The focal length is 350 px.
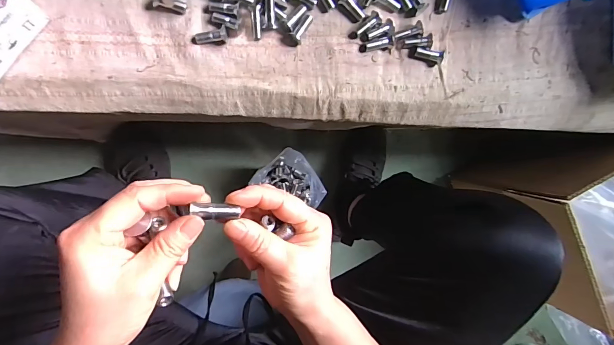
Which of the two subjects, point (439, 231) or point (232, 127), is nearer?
point (439, 231)

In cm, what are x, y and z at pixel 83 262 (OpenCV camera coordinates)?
(-12.5, 5.0, 19.8)

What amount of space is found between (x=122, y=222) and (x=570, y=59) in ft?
1.890

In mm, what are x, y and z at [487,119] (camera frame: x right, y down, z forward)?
(247, -73, 484)

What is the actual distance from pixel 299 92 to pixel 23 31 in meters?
0.292

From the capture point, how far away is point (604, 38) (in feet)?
1.642

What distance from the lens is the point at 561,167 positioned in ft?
1.773

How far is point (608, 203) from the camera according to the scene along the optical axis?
589 mm

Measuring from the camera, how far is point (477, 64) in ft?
1.518

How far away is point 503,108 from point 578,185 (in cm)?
15.6

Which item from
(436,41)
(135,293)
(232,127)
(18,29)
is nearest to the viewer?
(135,293)

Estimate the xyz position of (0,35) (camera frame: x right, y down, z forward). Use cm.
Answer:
(-29.5, -13.2, 34.1)

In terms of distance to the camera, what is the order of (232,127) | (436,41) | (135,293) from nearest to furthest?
(135,293)
(436,41)
(232,127)

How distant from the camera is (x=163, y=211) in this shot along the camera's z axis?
251 mm

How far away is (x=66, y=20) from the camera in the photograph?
0.389m

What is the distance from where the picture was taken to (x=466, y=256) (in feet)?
1.234

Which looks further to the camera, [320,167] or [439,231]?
[320,167]

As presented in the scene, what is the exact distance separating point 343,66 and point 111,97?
0.270 meters

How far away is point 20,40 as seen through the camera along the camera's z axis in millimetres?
366

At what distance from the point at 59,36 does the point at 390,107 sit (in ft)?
1.277

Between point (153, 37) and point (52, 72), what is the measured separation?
0.111m

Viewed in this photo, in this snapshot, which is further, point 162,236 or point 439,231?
point 439,231

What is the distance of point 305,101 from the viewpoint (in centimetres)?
43.2
